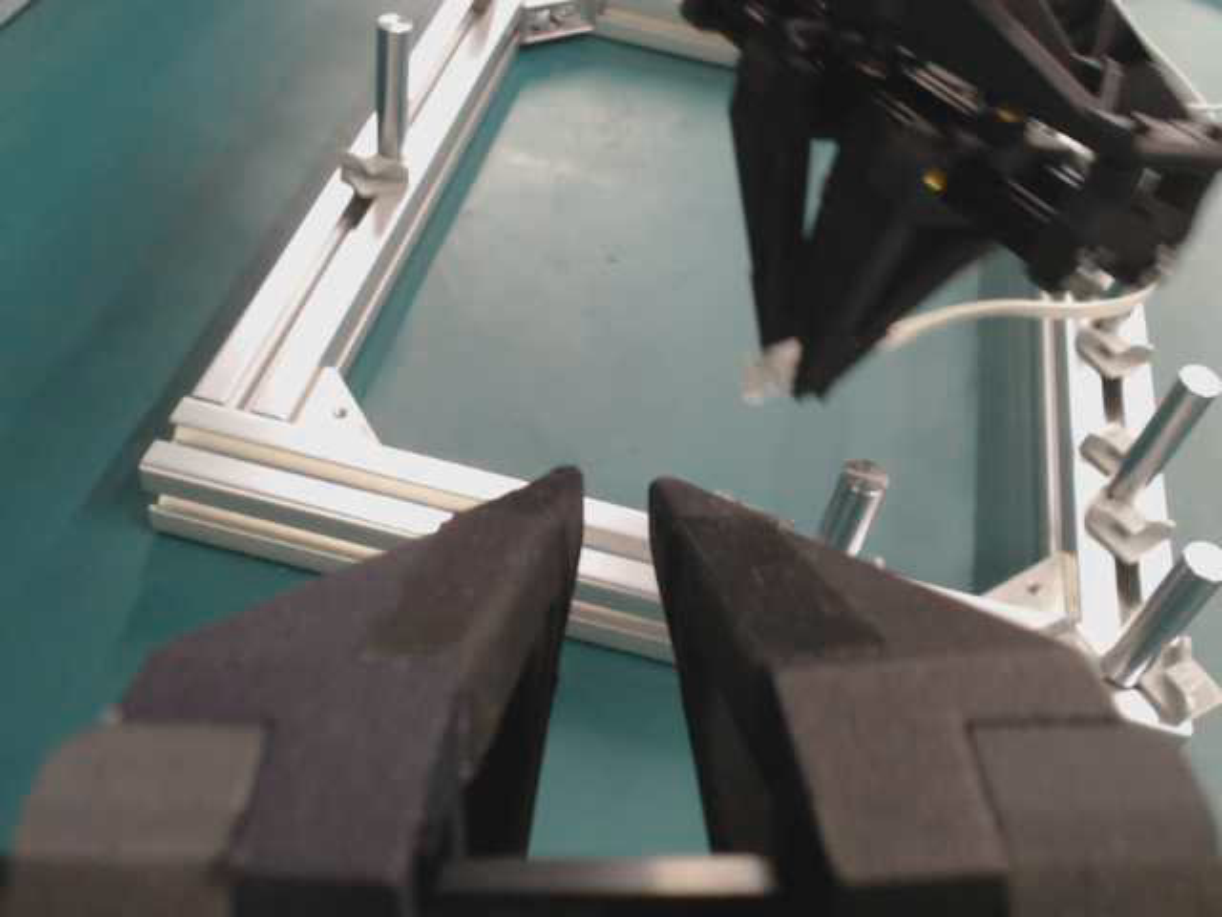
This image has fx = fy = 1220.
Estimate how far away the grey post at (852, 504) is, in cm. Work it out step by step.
True size ≈ 1.2 cm
Edges: (832, 497), (876, 514)
Size in the image = √((876 − 832)² + (514 − 497)²) = 47 px
Depth = focal length × true size ÷ size in the image = 1220 × 1.2 ÷ 47 = 31.1 cm
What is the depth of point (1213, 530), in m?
0.423
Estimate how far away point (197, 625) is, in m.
0.349
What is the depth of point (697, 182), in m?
0.521
